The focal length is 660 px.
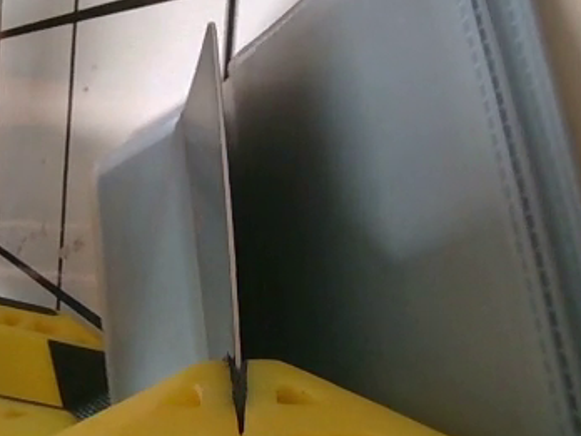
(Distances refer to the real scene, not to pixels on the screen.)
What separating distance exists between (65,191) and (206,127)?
0.414ft

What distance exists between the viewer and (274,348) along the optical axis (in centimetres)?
12.7

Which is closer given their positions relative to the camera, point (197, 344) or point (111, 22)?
point (197, 344)

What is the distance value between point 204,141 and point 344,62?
3.3cm

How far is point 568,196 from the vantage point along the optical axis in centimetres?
7.8

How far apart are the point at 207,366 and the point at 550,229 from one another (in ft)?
0.150

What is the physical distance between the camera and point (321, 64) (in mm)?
113

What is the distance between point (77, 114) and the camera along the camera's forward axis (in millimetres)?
223

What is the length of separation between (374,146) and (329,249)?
20 millimetres

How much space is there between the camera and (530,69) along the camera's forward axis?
0.081 meters

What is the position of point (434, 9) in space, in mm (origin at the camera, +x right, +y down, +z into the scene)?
(20, -29, 91)

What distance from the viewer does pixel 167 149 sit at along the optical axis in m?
0.147

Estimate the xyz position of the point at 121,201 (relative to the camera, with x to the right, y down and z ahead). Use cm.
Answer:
(-4.3, -0.4, 16.5)

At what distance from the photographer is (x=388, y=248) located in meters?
0.100

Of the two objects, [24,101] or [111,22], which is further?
[24,101]

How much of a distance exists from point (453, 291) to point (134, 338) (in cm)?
9.1

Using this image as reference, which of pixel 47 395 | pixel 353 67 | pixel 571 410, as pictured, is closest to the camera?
pixel 571 410

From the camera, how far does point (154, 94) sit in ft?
0.587

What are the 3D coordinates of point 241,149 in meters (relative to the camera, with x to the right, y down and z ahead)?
(-0.010, -0.014, 0.136)

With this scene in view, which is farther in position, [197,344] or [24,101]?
[24,101]

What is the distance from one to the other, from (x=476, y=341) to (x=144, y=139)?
0.105 m

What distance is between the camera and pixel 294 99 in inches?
4.73

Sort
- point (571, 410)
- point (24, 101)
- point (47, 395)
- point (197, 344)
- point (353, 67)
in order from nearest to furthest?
point (571, 410) → point (353, 67) → point (197, 344) → point (47, 395) → point (24, 101)
